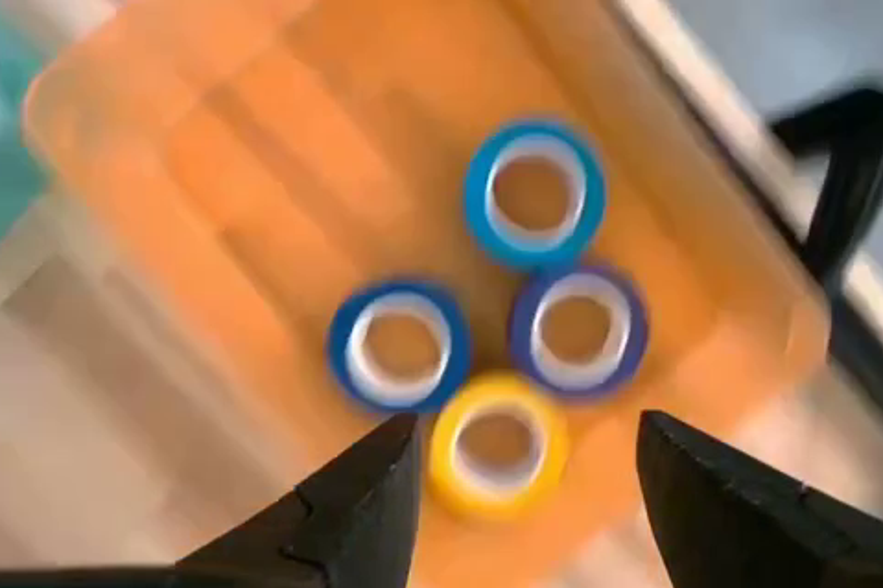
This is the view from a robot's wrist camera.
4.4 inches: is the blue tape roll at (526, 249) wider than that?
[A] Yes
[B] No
B

